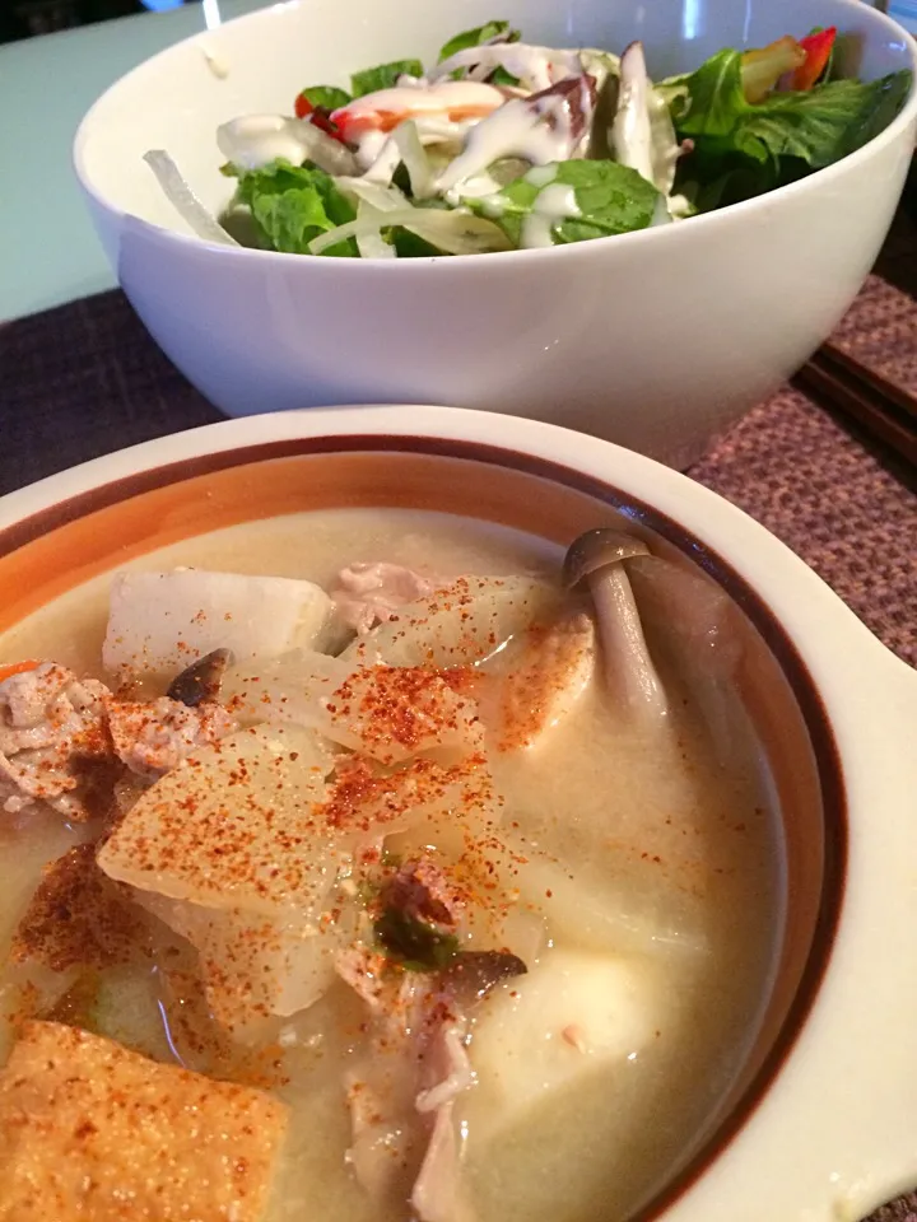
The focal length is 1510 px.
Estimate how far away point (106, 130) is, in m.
0.336
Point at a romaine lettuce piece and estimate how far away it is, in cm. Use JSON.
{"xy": [582, 201], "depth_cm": 30.8}
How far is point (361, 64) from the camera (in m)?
0.400
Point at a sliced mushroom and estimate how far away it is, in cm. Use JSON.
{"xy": [617, 614], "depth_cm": 27.9}
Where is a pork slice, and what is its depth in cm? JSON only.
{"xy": [376, 592], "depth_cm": 29.3}
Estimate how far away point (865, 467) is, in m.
0.332
